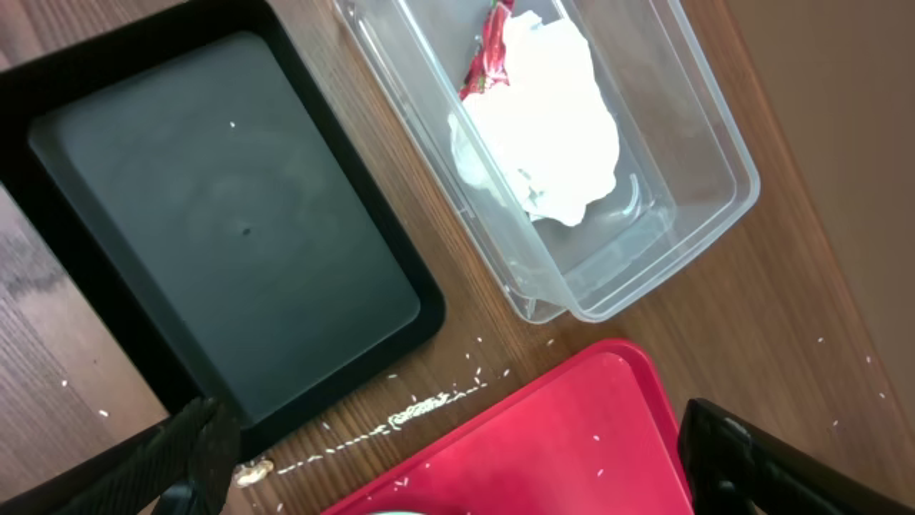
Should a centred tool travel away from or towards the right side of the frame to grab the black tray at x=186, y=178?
away from

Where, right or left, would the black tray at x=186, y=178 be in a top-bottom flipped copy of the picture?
left

